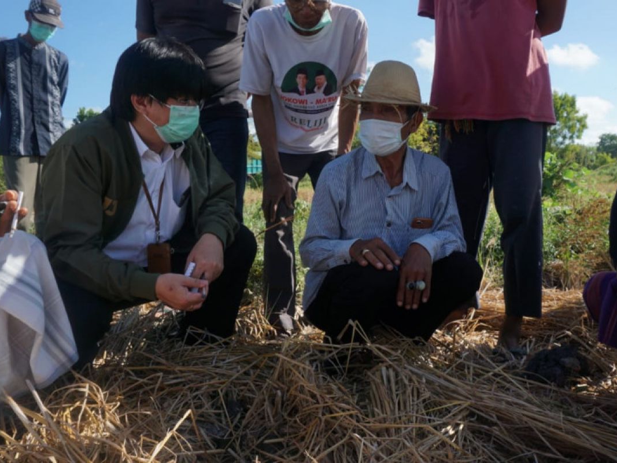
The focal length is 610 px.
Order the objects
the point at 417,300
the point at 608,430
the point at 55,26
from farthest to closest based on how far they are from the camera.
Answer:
the point at 55,26 > the point at 417,300 > the point at 608,430

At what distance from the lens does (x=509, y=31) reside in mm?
3045

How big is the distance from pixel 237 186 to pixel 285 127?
1.52ft

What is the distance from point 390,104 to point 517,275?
3.50 ft

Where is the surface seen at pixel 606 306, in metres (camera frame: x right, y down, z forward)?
(1.12, 0.28, 2.25)

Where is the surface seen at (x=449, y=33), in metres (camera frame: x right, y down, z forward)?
(0.75, -1.05, 3.22)

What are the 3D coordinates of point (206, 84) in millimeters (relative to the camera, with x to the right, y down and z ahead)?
(-467, -670, 2788)

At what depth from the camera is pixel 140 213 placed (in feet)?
9.12

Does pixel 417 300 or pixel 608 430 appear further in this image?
pixel 417 300

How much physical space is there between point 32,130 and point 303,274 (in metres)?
2.68

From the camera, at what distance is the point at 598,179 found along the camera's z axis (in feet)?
65.7

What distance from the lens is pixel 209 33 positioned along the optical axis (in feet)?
12.1

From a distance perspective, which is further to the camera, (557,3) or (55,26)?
(55,26)

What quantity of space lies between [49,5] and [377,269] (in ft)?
14.1

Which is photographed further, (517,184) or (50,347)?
(517,184)

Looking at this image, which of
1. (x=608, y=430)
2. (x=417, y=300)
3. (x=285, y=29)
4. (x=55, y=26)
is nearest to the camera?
(x=608, y=430)

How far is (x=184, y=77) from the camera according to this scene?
2.68 m

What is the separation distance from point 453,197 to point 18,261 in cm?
194

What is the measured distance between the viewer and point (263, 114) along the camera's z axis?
3476 millimetres

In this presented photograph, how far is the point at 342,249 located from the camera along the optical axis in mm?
2763

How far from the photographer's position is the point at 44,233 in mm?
2592

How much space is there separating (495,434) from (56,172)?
2028 millimetres

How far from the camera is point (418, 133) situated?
9998 millimetres
